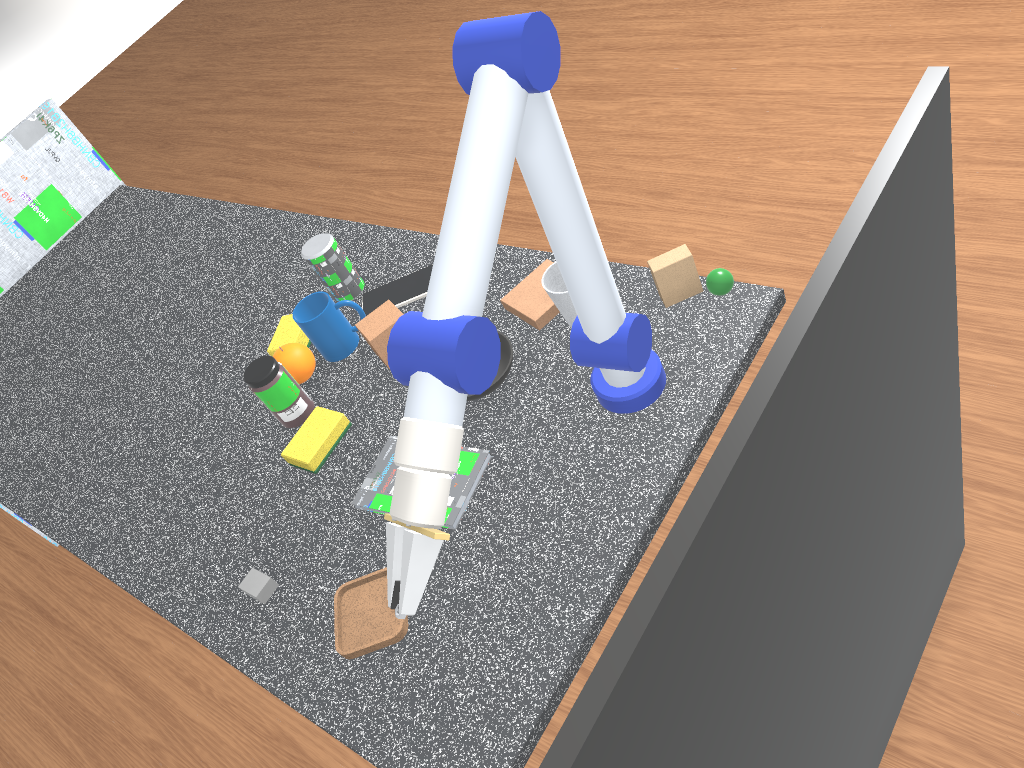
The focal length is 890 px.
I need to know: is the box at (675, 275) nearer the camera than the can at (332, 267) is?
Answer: Yes.
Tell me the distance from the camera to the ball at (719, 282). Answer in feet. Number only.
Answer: 4.2
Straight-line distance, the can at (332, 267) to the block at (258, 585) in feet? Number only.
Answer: 1.9
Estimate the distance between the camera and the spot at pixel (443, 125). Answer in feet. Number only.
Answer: 10.5
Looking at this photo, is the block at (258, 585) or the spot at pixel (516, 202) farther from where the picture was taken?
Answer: spot at pixel (516, 202)
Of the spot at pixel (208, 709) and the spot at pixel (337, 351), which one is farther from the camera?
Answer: spot at pixel (208, 709)
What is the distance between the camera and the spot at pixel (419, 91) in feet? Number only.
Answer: 11.3
